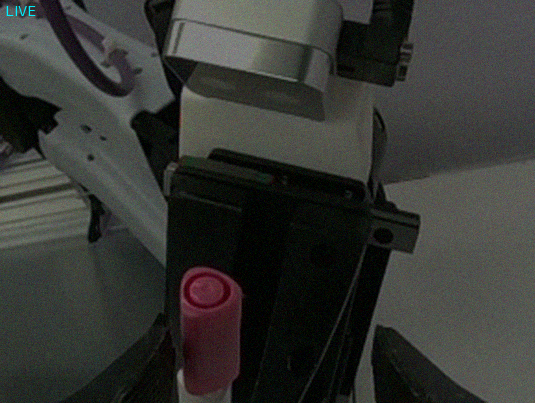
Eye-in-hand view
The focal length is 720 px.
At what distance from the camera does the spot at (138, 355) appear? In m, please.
0.128 meters.

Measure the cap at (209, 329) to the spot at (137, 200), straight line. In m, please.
0.378 meters.

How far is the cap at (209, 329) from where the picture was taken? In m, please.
0.141 meters.

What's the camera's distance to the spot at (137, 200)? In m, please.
0.509 meters.

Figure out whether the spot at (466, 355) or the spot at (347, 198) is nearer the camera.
The spot at (347, 198).

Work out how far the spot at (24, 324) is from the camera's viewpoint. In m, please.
0.772 meters.

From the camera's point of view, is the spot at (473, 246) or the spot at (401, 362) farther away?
The spot at (473, 246).

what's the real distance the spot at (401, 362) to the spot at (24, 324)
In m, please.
0.718 meters.

